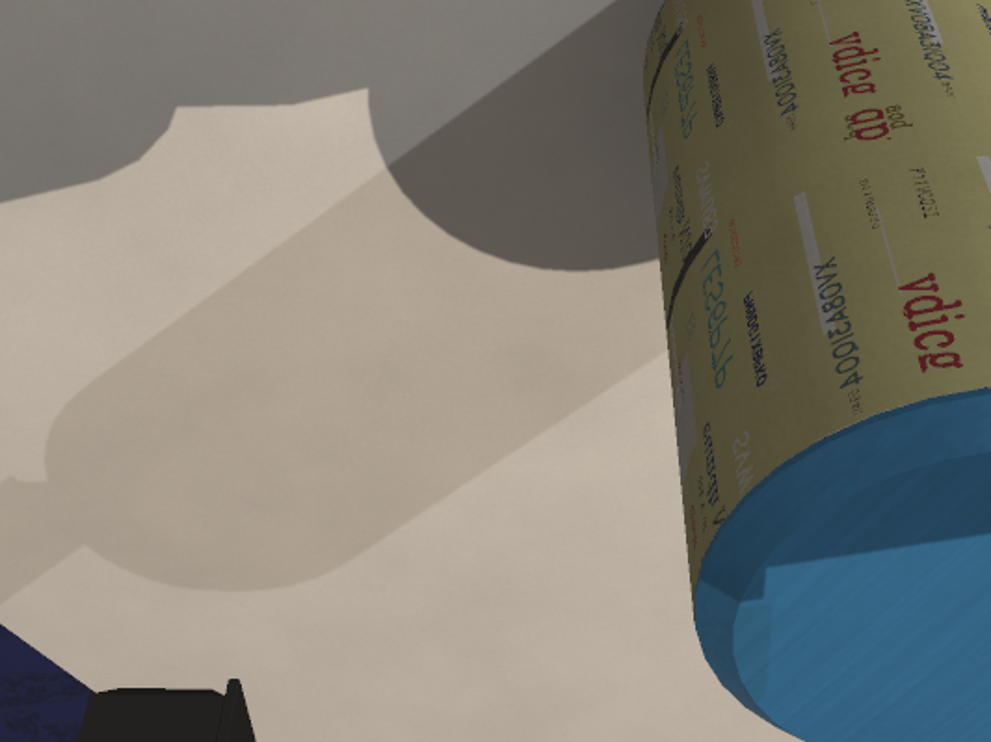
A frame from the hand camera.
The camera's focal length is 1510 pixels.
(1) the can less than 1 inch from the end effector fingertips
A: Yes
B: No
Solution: B: No
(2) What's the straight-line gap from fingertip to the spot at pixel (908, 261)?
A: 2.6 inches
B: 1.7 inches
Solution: A: 2.6 inches
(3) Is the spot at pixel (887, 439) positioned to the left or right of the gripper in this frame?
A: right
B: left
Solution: A: right
